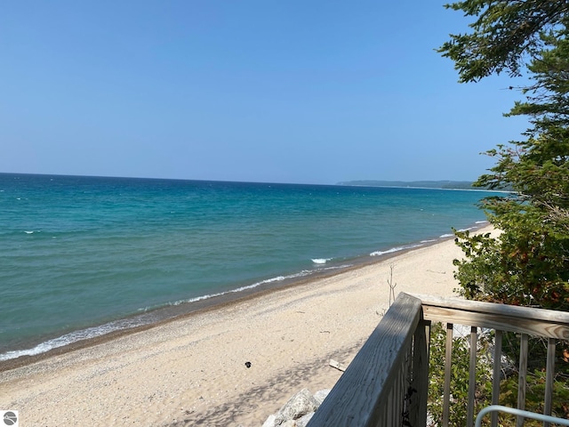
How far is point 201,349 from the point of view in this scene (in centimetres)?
763

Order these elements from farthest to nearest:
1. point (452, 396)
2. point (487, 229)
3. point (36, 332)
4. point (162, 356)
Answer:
point (487, 229) > point (36, 332) > point (162, 356) > point (452, 396)

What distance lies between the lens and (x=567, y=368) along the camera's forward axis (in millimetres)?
2896

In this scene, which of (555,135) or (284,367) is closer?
(555,135)

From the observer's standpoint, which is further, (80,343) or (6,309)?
(6,309)

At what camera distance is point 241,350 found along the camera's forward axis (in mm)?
7473

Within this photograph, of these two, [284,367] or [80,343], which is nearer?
[284,367]

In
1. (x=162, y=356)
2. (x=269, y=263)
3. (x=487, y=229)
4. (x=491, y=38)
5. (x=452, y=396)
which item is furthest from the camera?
(x=487, y=229)

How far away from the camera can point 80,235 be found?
880 inches

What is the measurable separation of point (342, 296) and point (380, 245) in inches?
457

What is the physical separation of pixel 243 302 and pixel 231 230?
15.1m

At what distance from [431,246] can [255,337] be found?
16124 millimetres

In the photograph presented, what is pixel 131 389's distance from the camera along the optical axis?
6.14 meters

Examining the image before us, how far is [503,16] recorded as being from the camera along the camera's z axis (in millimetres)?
4383

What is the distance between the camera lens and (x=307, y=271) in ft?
51.5

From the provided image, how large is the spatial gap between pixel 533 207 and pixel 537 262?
663mm

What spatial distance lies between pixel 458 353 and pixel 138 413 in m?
4.74

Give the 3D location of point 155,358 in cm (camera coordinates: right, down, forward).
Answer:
(-273, 307, 736)

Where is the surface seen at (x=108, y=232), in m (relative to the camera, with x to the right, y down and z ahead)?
(-11.99, 1.31, 23.78)

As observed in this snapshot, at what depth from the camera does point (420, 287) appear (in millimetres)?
11930

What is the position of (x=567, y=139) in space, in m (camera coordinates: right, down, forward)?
(2.84, -0.75, 3.50)

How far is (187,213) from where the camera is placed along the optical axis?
38.5m

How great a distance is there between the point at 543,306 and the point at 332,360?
13.9 ft
